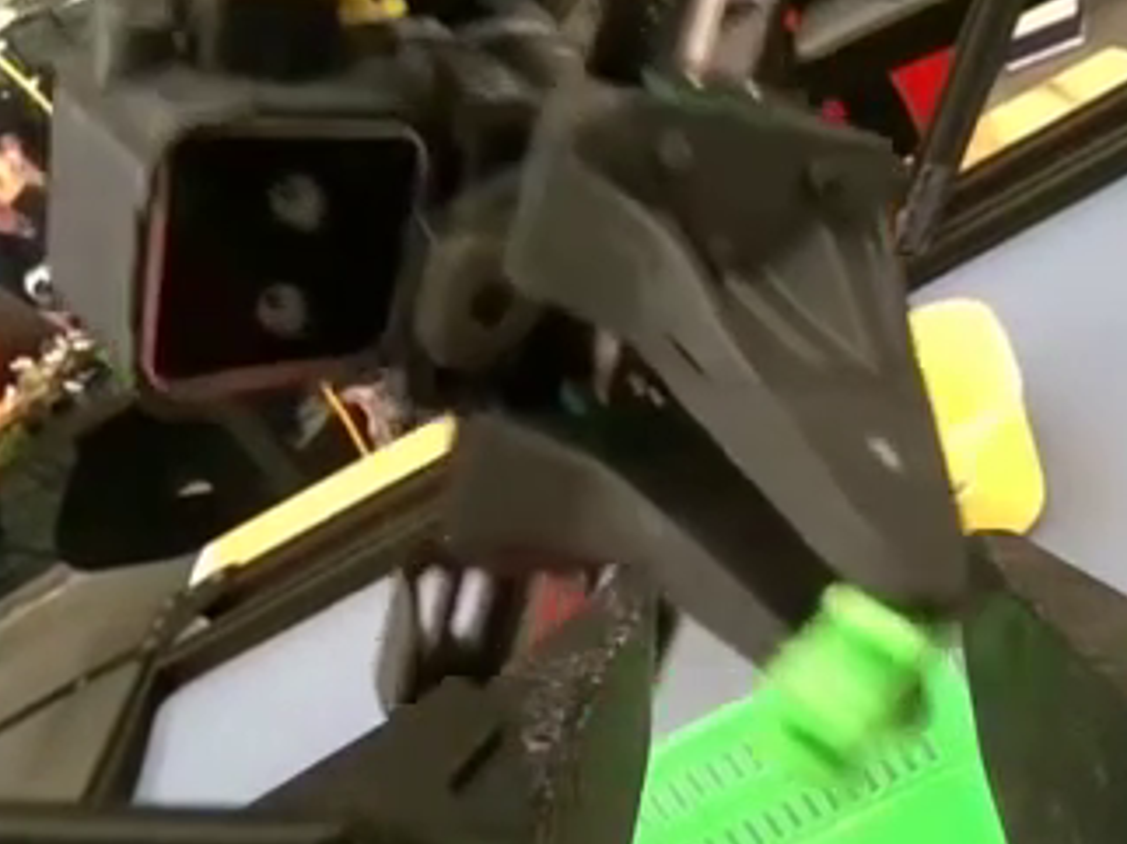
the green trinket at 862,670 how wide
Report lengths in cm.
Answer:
1.5 centimetres
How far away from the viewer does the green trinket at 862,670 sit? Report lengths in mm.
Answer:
121 millimetres
